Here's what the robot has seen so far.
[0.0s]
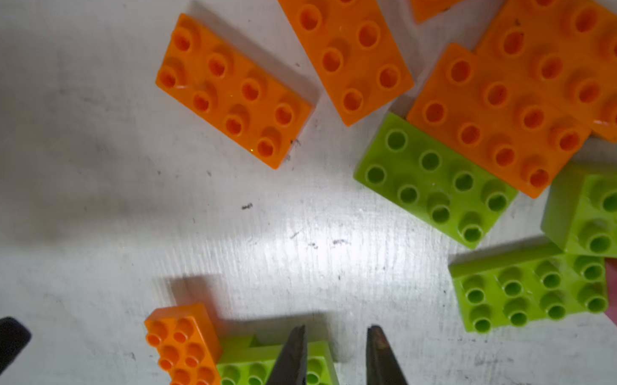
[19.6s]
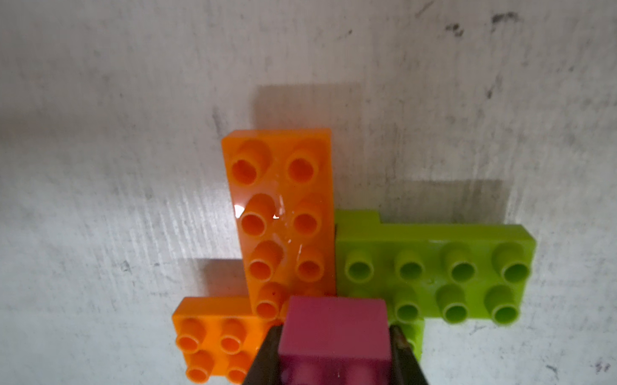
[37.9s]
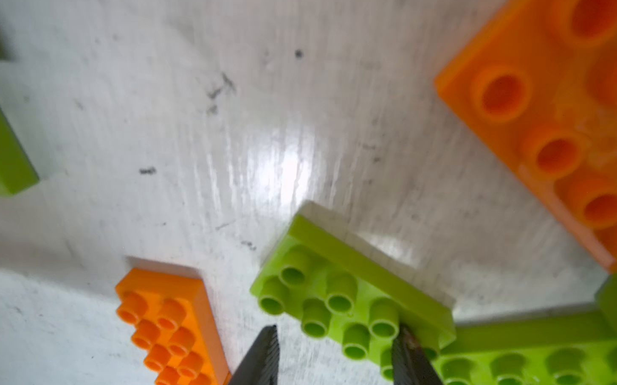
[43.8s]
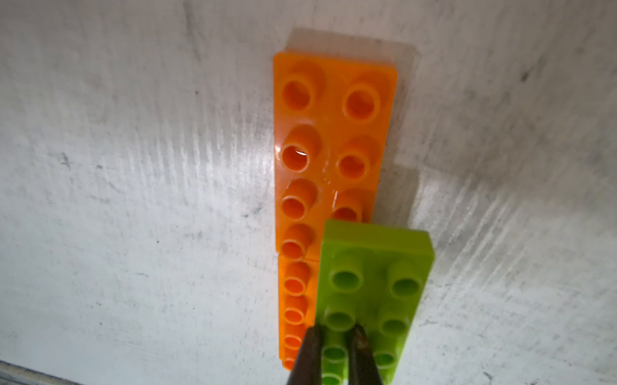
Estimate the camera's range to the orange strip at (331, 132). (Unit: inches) Depth: 3 inches.
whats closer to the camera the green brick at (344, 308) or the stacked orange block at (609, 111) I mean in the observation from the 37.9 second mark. Should be the stacked orange block.
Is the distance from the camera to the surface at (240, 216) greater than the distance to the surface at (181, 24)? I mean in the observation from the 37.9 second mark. yes
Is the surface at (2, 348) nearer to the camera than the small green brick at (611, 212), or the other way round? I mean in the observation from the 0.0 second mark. The small green brick at (611, 212), I think.
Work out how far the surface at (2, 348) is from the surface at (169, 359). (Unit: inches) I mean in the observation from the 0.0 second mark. It comes to 3 inches.
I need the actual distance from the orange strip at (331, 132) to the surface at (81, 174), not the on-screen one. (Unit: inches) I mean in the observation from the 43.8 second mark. That's roughly 4 inches.
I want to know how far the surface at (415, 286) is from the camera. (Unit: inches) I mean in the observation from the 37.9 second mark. Roughly 4 inches from the viewpoint.
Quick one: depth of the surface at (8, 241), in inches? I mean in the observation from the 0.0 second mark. I'd say 7 inches.
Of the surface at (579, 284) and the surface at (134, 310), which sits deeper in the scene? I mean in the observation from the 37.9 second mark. The surface at (134, 310) lies farther out.
